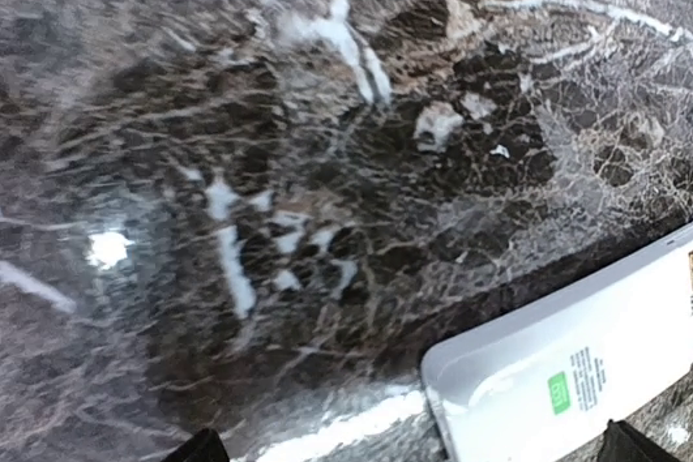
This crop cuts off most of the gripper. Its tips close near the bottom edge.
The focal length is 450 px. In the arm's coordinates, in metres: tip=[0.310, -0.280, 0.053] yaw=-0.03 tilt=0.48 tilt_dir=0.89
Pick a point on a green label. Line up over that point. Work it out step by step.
Green label: at (560, 394)
Where the gripper would land: (376, 391)
Gap right in the picture ≈ 0.055 m
Gap up in the picture ≈ -0.004 m
Picture right, in the arm's axes = (cos(yaw), sin(yaw)) = (cos(-0.03), sin(-0.03)) = (1.000, -0.030)
Picture up, in the arm's axes = (-sin(yaw), cos(yaw)) = (0.030, 1.000)
Move = gap right * picture right + gap up * picture up = 0.055 * (1.000, -0.030) + (-0.004) * (0.030, 1.000) = (0.055, -0.006) m
Target = tip + move = (0.310, -0.280) + (0.055, -0.006) = (0.365, -0.286) m
Length of the move = sqrt(0.055^2 + (-0.006)^2) = 0.055 m
Lined up already (within 0.02 m)? 0.055 >= 0.02, so no
